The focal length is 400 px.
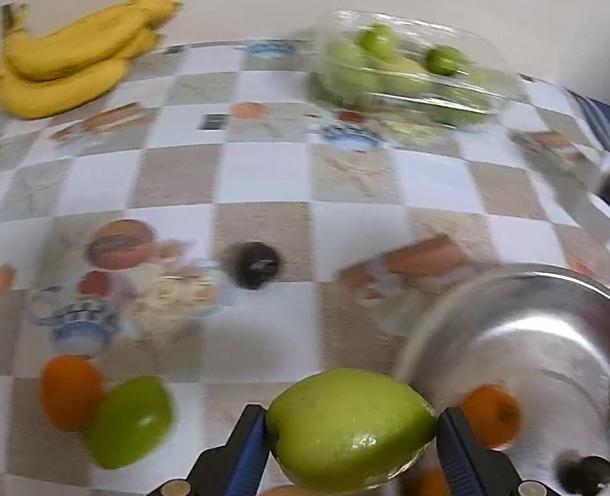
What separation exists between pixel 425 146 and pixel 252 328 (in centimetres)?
21.1

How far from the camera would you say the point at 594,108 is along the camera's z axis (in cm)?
40.4

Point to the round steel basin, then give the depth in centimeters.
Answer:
[528, 301], 22.1 centimeters

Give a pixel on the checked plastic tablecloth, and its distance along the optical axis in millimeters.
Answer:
(188,184), 277 millimeters

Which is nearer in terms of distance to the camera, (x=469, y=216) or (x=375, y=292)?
(x=375, y=292)

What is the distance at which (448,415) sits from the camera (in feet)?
0.33

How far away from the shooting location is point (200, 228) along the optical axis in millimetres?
257

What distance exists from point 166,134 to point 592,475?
15.40 inches

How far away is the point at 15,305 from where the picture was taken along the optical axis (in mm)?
218

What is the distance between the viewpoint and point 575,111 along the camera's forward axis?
1.318 feet

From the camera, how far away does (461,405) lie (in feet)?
0.59

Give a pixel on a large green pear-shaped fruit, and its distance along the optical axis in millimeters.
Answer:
(349, 428), 95 millimeters

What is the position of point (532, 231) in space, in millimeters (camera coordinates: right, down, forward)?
(179, -18, 277)

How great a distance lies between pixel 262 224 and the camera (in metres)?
0.26

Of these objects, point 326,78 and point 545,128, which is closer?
point 326,78

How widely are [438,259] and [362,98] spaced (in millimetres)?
161

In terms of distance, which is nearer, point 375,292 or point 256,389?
point 256,389

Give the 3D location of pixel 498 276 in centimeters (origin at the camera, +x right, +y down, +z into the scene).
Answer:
(11.2, 1.4, 21.0)

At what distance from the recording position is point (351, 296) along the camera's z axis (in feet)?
0.77

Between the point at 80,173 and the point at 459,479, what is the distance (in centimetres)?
32.5
